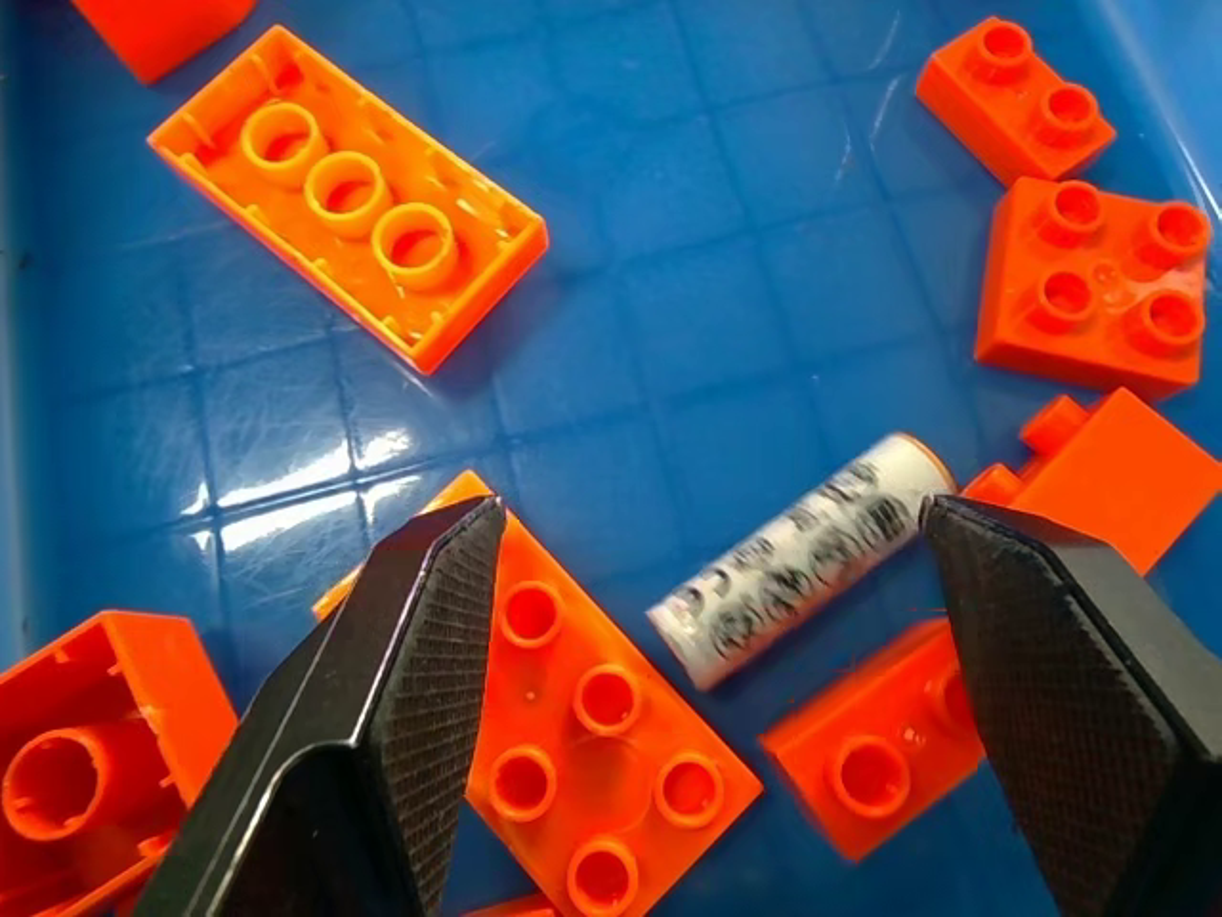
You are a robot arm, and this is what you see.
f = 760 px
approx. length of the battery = 2.0 inches
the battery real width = 0.6 inches
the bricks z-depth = 4.2 inches
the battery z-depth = 4.4 inches
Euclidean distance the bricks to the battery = 1.6 inches
